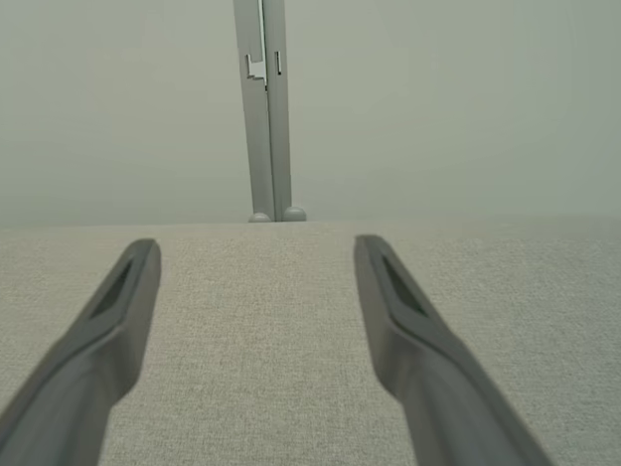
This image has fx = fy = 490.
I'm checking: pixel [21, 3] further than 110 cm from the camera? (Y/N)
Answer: N
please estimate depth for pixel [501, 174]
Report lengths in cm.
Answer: 79.1
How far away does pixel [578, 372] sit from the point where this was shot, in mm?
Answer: 312
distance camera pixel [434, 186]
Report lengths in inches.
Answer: 31.5
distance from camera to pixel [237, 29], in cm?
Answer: 68.0
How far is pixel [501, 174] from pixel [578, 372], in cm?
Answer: 52.5
